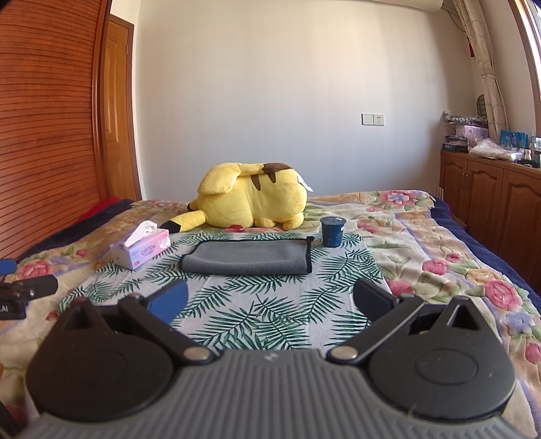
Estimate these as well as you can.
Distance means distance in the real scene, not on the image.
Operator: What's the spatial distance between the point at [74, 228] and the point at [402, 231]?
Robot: Approximately 116.0 cm.
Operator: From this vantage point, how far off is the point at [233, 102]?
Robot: Approximately 168.3 cm.
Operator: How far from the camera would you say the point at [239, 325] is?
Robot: Approximately 36.0 cm.
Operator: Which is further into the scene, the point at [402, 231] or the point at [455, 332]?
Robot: The point at [402, 231].
